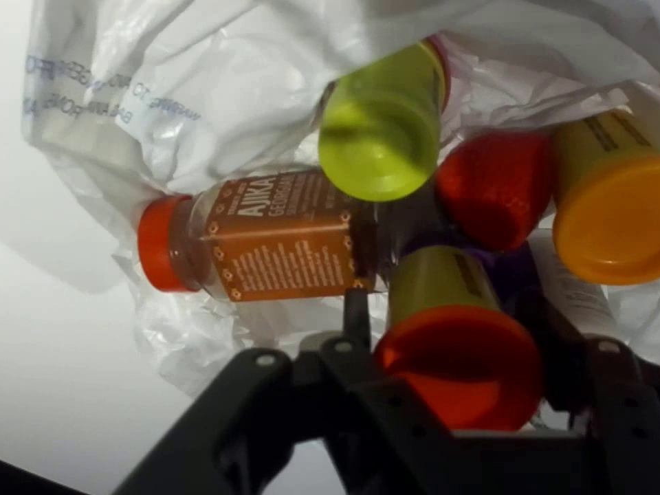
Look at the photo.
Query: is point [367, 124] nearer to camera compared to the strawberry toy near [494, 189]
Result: yes
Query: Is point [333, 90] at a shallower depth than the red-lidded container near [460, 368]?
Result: no
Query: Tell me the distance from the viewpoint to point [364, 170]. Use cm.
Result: around 15.7 centimeters
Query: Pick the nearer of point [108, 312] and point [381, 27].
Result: point [381, 27]
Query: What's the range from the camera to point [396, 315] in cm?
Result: around 15.6 centimeters
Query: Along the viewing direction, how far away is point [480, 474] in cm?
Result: around 7.4 centimeters
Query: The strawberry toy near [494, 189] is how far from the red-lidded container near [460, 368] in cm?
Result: around 6.8 centimeters
